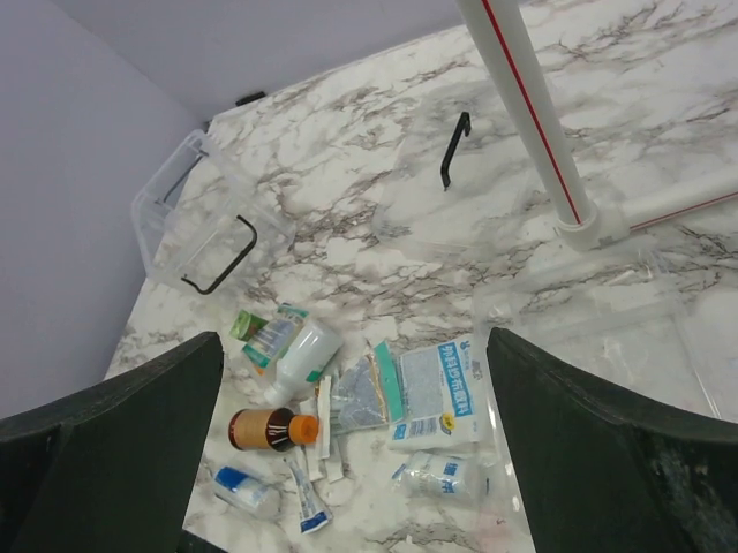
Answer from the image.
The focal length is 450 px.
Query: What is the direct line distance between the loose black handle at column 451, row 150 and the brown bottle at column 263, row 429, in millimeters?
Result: ~348 millimeters.
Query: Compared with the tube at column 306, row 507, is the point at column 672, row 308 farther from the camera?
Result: No.
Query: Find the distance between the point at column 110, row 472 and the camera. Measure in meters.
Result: ~0.084 meters.
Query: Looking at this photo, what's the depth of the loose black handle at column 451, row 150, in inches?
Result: ~18.5 inches.
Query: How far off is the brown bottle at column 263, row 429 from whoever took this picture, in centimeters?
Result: ~46.5 centimeters.
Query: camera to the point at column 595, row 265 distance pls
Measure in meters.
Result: ~0.394 meters.
